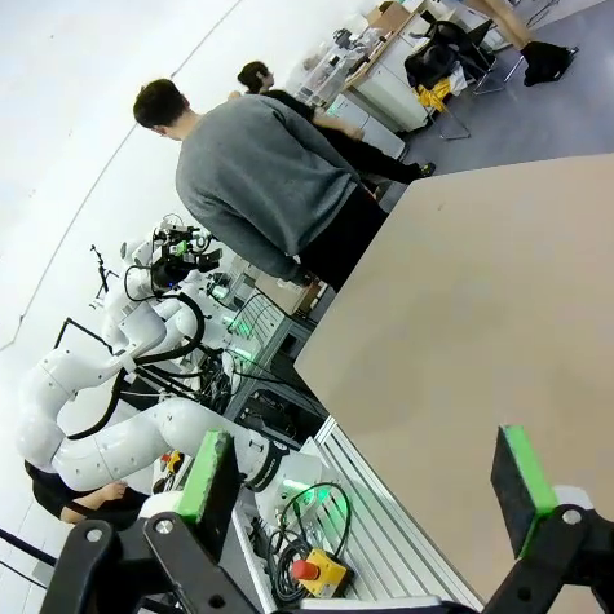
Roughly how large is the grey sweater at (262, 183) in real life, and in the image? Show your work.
Real span ≈ 49.0 cm
Opposite edges: (220, 239), (308, 122)
Span in pixels = sqrt((308 - 220)^2 + (239 - 122)^2) = 146 px
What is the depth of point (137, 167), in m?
3.505
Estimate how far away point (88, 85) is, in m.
3.128
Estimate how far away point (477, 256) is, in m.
0.773
